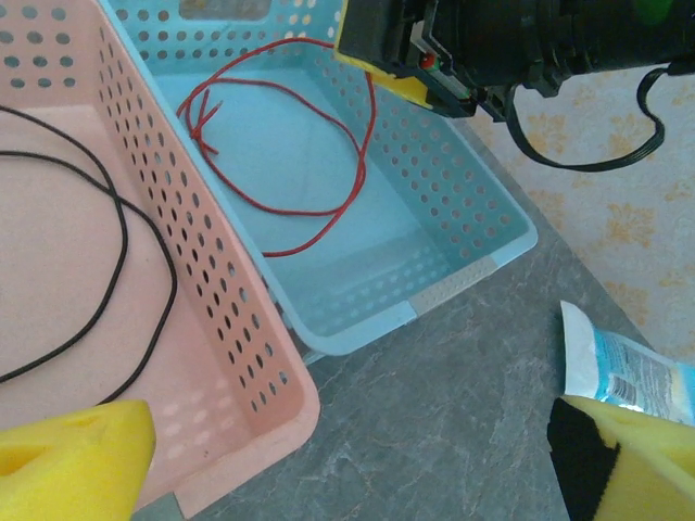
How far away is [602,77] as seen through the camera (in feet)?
1.478

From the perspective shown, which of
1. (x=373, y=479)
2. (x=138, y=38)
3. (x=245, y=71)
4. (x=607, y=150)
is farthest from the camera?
(x=607, y=150)

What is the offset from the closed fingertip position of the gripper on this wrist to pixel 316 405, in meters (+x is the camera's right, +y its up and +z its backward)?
(-0.012, -0.026, -0.086)

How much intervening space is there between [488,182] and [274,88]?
0.218 metres

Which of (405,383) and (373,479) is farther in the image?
(405,383)

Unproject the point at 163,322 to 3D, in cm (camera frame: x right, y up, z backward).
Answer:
(-10.4, -3.6, -24.6)

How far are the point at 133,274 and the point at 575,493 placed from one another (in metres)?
0.250

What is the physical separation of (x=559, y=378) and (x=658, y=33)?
275 millimetres

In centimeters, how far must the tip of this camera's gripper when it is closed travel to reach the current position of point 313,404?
9.0

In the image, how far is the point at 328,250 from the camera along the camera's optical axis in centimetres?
32.8

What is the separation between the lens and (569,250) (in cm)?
45.9

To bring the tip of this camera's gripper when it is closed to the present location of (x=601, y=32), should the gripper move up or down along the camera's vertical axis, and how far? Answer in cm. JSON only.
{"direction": "up", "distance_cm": 12.9}

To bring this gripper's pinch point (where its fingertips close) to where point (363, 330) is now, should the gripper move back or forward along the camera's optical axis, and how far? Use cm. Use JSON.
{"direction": "forward", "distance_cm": 11.1}

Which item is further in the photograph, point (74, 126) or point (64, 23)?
point (74, 126)

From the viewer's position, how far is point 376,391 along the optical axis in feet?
0.936

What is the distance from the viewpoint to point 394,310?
219 millimetres

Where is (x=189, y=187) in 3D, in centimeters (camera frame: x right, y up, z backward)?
(-8.1, 4.0, -22.7)

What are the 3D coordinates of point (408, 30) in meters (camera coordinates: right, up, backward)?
(0.034, 0.117, -0.215)

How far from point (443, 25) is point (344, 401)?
0.220m

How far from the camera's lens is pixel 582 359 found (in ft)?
1.176

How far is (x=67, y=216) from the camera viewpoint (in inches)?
10.29

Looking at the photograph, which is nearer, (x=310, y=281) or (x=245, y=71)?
(x=310, y=281)

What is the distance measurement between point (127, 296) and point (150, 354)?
3.9 cm

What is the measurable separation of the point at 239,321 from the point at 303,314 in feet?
0.258

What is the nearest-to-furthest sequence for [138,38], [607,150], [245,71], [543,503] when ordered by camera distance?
[543,503]
[138,38]
[245,71]
[607,150]

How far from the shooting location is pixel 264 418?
0.722ft

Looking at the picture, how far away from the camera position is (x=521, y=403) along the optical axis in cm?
32.7
